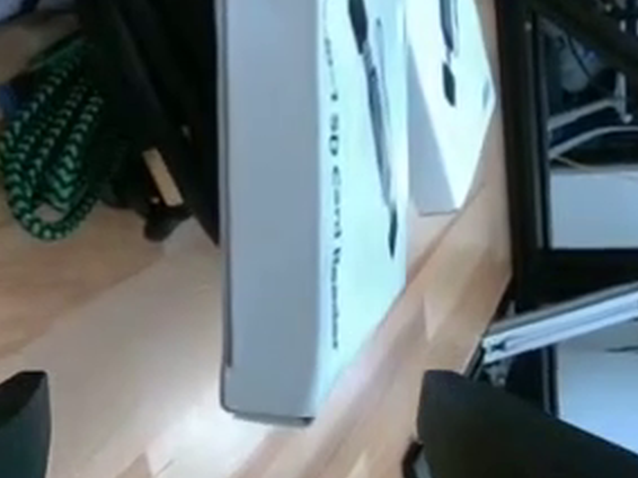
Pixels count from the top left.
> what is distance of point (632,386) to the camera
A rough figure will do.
377 centimetres
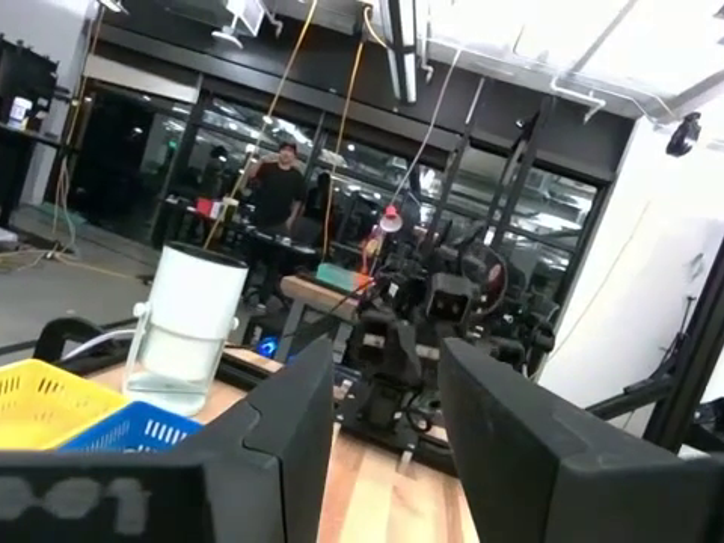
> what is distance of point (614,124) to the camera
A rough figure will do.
462 centimetres
